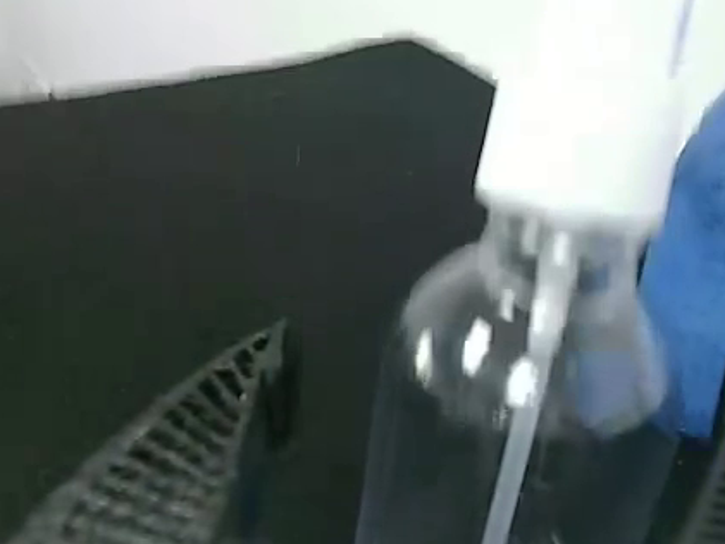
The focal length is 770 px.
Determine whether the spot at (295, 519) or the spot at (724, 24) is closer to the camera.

The spot at (295, 519), I think.

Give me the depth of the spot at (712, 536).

Roughly 3.3 in from the viewpoint.

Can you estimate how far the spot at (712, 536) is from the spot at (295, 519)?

Around 5.4 in, point to point.

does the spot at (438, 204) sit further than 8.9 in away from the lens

yes

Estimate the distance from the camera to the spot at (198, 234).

12.1 in, roughly.

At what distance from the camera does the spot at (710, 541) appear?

3.3 in from the camera.

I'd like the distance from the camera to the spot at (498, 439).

Depth: 4.7 in.

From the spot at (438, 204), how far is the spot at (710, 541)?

About 10.6 in.

